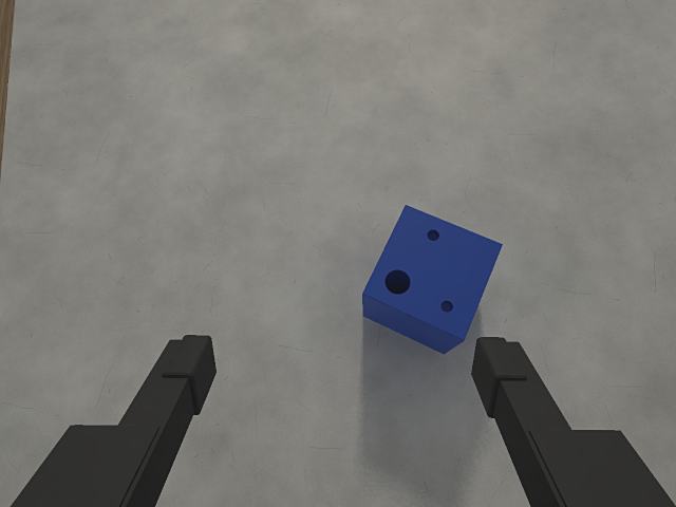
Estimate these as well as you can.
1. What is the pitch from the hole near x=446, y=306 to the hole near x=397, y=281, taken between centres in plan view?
1.2 inches.
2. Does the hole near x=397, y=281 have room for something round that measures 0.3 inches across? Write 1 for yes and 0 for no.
1
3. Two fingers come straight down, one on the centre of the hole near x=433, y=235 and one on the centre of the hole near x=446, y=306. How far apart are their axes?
1.7 inches.
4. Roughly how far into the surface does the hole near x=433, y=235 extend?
0.2 inches.
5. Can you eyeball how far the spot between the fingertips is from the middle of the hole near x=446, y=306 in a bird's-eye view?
2.5 inches.
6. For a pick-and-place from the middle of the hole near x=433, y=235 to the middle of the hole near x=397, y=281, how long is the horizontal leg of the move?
1.4 inches.
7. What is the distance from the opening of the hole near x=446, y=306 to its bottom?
0.2 inches.
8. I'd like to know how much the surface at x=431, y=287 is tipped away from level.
0 deg.
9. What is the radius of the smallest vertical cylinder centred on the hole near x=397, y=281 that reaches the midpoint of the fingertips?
2.2 inches.
